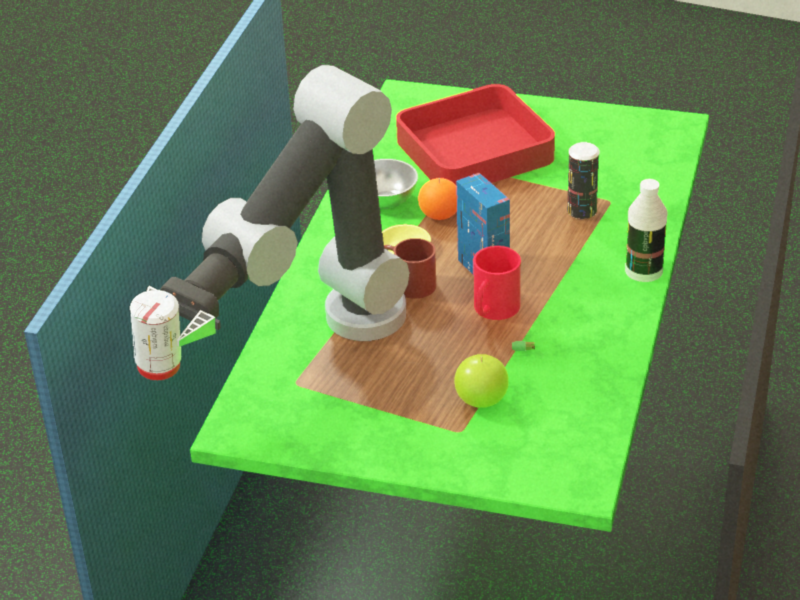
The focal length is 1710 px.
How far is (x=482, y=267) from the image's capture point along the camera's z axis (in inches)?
111.94

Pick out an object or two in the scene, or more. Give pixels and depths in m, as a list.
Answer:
- bottle [646, 234]: 2.835 m
- can [583, 181]: 2.988 m

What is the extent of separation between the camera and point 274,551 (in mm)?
3414

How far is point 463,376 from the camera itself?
8.601ft

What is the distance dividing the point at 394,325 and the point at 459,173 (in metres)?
0.42

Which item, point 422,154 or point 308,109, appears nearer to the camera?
point 308,109

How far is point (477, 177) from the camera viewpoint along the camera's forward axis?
2863 mm

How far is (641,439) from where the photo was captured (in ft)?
11.92

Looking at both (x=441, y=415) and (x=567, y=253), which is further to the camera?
(x=567, y=253)

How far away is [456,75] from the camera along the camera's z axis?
4.84m

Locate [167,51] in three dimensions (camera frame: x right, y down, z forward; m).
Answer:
(-0.681, -0.728, 5.008)

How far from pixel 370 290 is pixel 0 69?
2575mm

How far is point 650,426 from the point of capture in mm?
3663

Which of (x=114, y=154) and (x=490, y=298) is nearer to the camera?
(x=490, y=298)

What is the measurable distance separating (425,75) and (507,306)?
7.009 feet

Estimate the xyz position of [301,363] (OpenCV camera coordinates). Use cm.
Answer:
(-15.9, 10.2, 275.9)

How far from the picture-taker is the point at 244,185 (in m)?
3.35

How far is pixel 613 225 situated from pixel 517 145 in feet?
1.00
